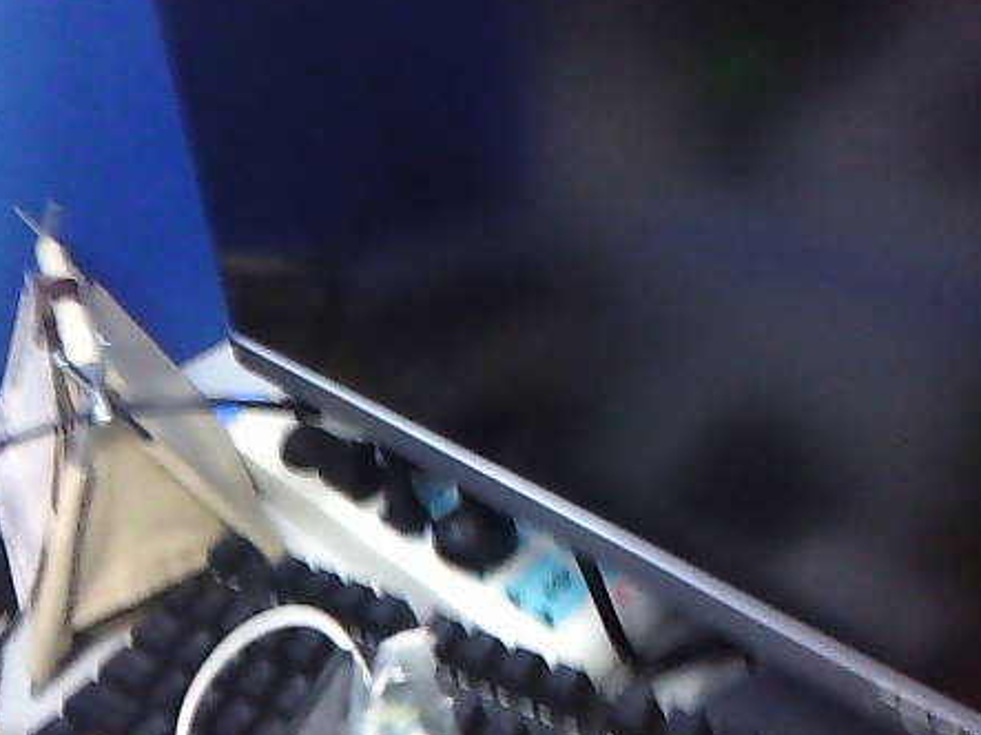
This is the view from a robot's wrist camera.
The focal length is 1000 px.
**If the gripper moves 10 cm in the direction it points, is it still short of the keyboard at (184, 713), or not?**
yes

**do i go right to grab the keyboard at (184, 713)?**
no

